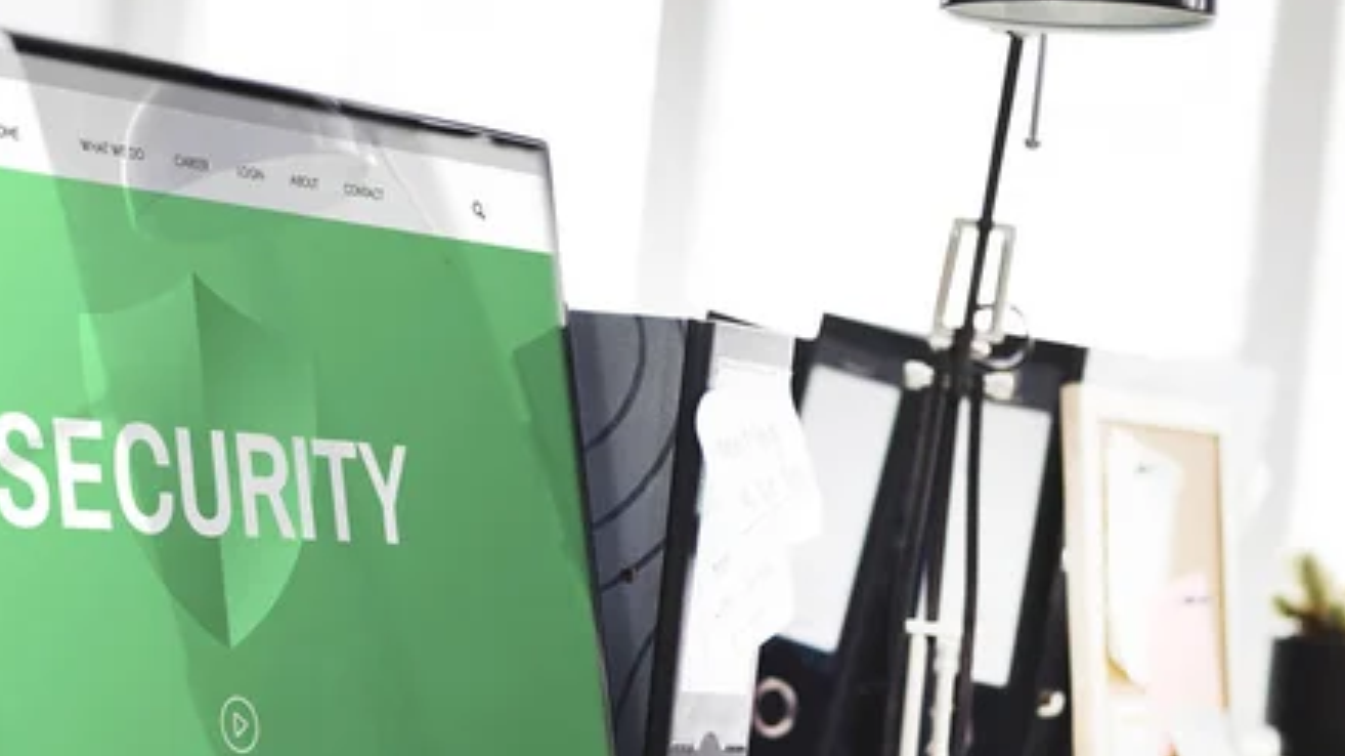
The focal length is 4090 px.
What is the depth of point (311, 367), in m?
1.707
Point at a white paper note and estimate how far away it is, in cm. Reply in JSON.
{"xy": [744, 527], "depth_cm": 191.7}
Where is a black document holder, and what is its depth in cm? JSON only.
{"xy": [852, 693], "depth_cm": 245.5}
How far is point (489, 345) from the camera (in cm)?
180.6
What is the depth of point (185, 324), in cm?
164.8
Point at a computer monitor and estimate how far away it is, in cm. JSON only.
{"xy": [121, 484], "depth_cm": 161.0}
